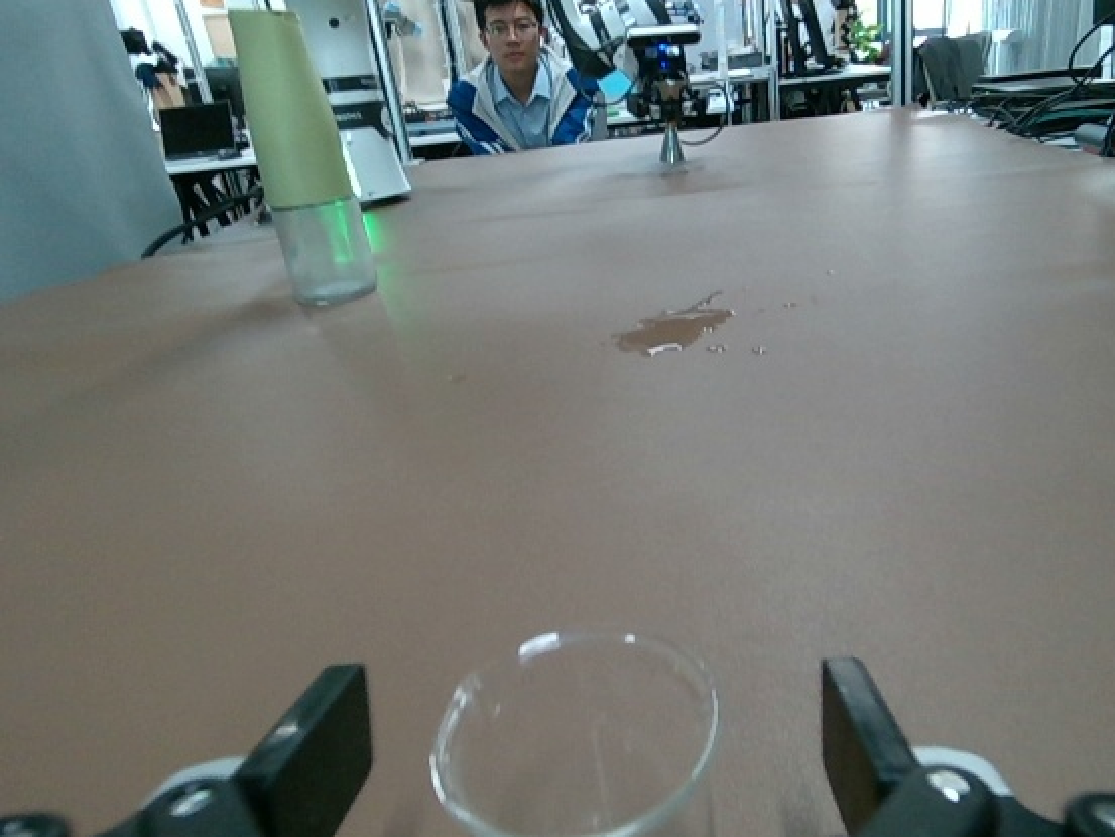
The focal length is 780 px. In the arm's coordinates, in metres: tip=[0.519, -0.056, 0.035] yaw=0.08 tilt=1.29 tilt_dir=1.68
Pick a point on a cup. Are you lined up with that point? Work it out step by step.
Cup: at (571, 757)
Where the gripper would land if lowered vertically: (622, 822)
Error right in the picture ~ -0.013 m
Error up in the picture ~ 0.020 m
Picture right, in the arm's axes = (cos(yaw), sin(yaw)) = (cos(0.08), sin(0.08)) = (0.997, 0.080)
Picture up, in the arm's axes = (-sin(yaw), cos(yaw)) = (-0.080, 0.997)
Move = error right * picture right + error up * picture up = -0.013 * (0.997, 0.080) + 0.020 * (-0.080, 0.997) = (-0.015, 0.019) m
Goal = tip + move = (0.519, -0.056) + (-0.015, 0.019) = (0.504, -0.037) m
Distance to move = sqrt((-0.015)**2 + 0.019**2) = 0.024 m
Lined up (within 0.02 m)? 0.024 >= 0.02, so no
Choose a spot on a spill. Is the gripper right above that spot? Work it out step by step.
Spill: at (670, 331)
Where the gripper would land if lowered vertically: (622, 822)
Error right in the picture ~ 0.024 m
Error up in the picture ~ 0.351 m
Picture right, in the arm's axes = (cos(yaw), sin(yaw)) = (cos(0.08), sin(0.08)) = (0.997, 0.080)
Picture up, in the arm's axes = (-sin(yaw), cos(yaw)) = (-0.080, 0.997)
Move = error right * picture right + error up * picture up = 0.024 * (0.997, 0.080) + 0.351 * (-0.080, 0.997) = (-0.004, 0.352) m
Goal = tip + move = (0.519, -0.056) + (-0.004, 0.352) = (0.515, 0.296) m
Distance to move = sqrt((-0.004)**2 + 0.352**2) = 0.352 m
Lined up (within 0.02 m)? 0.352 >= 0.02, so no
